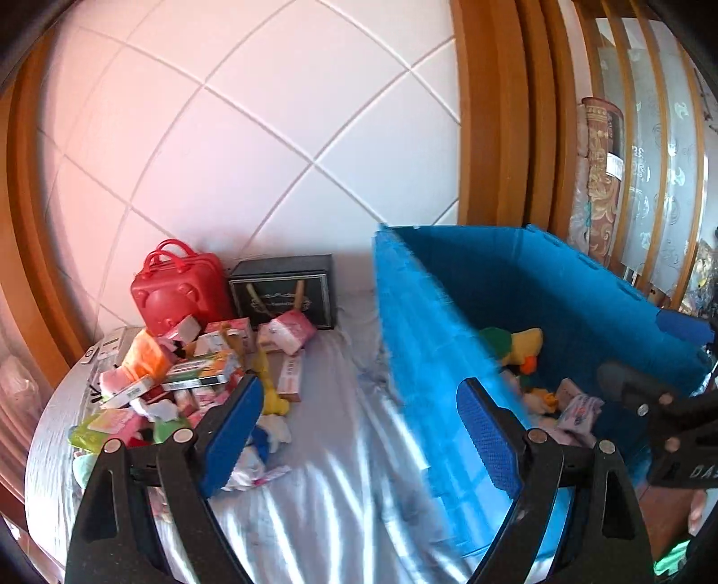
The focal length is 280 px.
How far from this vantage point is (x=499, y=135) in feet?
2.337

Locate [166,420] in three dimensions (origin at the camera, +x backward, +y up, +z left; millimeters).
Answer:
(-374, -217, 340)

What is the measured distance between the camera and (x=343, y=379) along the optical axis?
648 mm

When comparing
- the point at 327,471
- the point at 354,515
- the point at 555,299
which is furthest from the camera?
the point at 555,299

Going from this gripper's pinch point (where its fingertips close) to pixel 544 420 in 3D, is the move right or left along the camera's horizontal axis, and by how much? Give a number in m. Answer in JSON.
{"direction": "right", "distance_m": 0.361}

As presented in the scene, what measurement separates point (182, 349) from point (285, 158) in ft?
2.116

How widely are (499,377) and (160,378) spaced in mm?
621

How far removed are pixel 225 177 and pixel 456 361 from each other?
87.4cm

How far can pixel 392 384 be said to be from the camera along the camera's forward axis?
624mm

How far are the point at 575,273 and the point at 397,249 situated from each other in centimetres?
42.5

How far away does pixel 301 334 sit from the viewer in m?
0.711

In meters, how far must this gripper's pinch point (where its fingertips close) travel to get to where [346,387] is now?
0.525

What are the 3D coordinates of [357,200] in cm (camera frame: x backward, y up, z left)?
(-89.3, 33.8, -0.7)

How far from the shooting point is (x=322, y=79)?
0.669 metres

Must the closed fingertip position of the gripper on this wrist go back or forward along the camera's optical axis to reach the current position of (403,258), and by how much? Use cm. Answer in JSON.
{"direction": "forward", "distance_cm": 29.0}

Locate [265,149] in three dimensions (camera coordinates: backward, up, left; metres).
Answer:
(-0.758, 0.483, 0.289)

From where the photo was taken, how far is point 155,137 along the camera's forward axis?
63.8cm

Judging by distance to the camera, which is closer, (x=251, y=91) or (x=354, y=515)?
(x=354, y=515)

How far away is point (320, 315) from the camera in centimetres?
81.7

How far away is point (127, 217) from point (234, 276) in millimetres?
561

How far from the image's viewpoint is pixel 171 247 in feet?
2.520

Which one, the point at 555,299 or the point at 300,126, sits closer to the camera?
the point at 555,299

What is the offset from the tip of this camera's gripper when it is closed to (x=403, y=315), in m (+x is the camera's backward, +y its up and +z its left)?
(-0.307, 0.010, -0.077)

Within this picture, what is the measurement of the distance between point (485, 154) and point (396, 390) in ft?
2.565

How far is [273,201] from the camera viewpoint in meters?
0.846

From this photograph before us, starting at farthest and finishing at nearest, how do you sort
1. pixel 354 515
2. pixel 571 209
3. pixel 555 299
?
pixel 571 209 → pixel 555 299 → pixel 354 515
